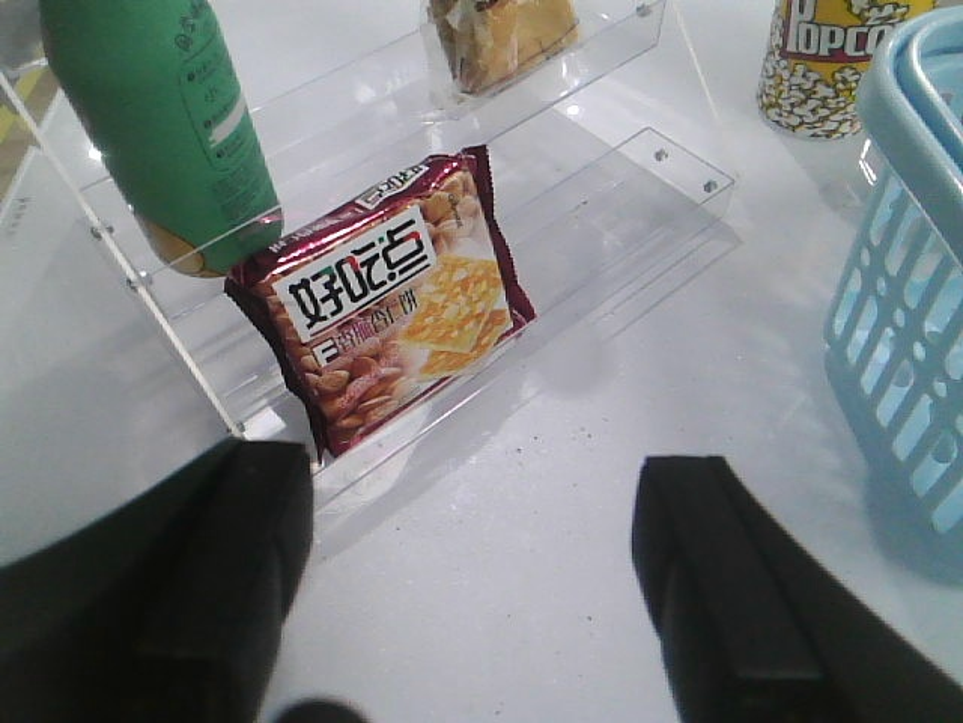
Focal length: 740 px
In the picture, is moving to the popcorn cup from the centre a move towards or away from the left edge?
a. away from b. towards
a
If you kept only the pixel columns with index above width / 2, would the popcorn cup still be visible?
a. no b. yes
b
